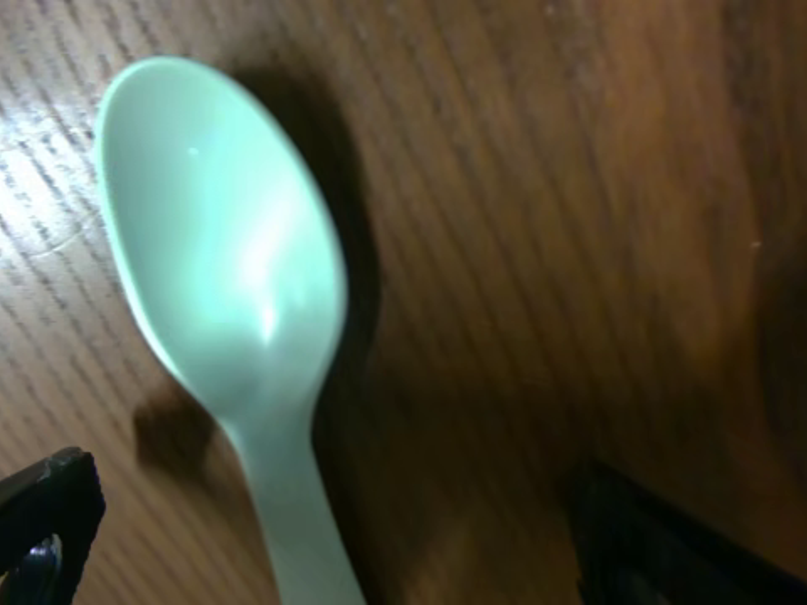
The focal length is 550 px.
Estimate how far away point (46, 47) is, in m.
0.079
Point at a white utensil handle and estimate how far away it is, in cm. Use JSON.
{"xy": [311, 565], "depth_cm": 11.0}
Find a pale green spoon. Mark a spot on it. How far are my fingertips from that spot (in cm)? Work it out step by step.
Where the fingertips would meet: pixel (326, 500), depth ≈ 9.5 cm
Pale green spoon: pixel (222, 234), depth ≈ 7.7 cm
Ahead = object depth - fingertip depth = 7.7 - 9.5 = -1.8 cm
Right of the fingertips ≈ -1.5 cm
Down from the fingertips ≈ -4.4 cm
Straight-line distance = √(ahead² + right² + down²) = √((-1.8)² + (-1.5)² + (-4.4)²) = 5.0 cm
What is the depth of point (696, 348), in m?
0.083
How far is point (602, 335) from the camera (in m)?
0.084
